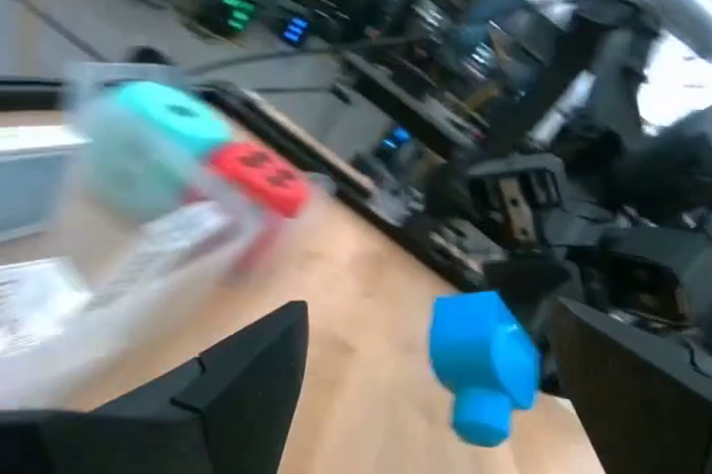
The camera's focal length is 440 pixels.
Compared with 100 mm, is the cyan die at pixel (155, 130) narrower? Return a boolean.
true
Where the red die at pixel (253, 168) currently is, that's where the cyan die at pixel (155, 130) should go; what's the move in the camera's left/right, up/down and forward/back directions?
59 mm to the right, then 21 mm down, then 36 mm forward
